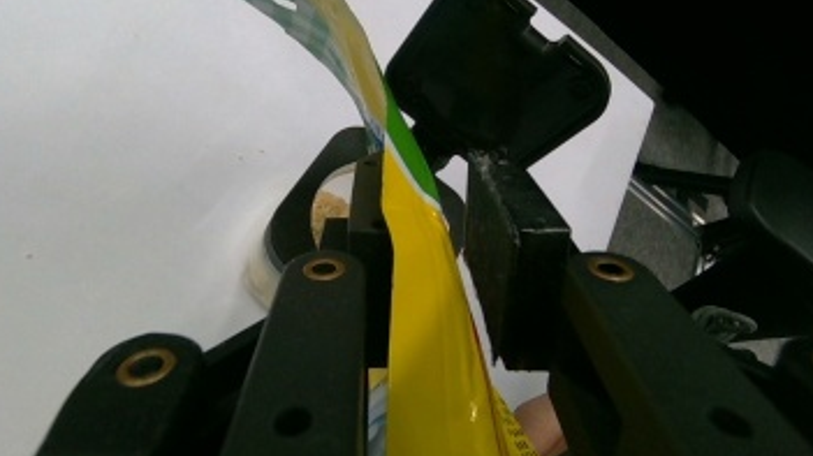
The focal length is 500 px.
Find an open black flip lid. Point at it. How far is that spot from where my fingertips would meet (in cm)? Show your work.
Where the fingertips would meet: at (430, 214), depth ≈ 11.2 cm
Open black flip lid: at (496, 70), depth ≈ 18.8 cm
Forward = object depth - fingertip depth = 18.8 - 11.2 = 7.6 cm
Right of the fingertips ≈ 3.2 cm
Down from the fingertips ≈ -4.9 cm
Straight-line distance = √(forward² + right² + down²) = √(7.6² + 3.2² + (-4.9)²) = 9.6 cm
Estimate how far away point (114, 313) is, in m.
0.23
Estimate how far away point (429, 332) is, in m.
0.07
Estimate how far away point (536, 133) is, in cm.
19.9
